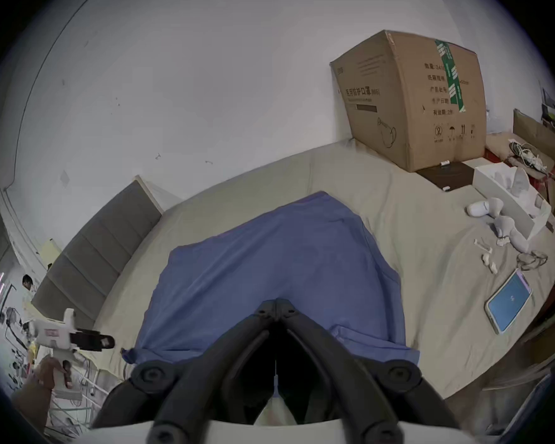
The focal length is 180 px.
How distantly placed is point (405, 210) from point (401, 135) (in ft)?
1.014

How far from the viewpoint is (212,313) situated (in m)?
0.355

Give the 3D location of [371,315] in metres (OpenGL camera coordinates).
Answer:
(0.160, -0.157, -0.249)

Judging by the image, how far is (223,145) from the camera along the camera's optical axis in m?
1.045

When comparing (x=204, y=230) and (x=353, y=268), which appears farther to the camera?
(x=204, y=230)

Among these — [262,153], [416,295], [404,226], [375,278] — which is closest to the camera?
[416,295]

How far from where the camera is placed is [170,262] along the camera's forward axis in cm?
60.4

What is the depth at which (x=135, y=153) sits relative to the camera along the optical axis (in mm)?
1004

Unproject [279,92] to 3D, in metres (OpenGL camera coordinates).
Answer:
(0.014, 0.751, -0.867)

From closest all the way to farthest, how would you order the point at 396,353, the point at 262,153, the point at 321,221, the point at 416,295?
the point at 396,353 < the point at 416,295 < the point at 321,221 < the point at 262,153

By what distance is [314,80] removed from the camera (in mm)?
818

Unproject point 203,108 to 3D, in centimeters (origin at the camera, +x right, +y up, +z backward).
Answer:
(-44.5, 69.9, -89.1)

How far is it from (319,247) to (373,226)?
0.150 m

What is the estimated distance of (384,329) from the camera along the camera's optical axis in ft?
0.724

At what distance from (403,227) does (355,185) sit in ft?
0.810

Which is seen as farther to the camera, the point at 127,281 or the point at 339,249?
the point at 127,281

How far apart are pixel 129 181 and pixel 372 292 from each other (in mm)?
1705

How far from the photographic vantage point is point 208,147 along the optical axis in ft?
3.437

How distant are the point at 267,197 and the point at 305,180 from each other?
173 mm

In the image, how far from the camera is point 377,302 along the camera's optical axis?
0.263 metres

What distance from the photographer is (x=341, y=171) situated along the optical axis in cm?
68.1

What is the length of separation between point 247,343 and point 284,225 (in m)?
0.450
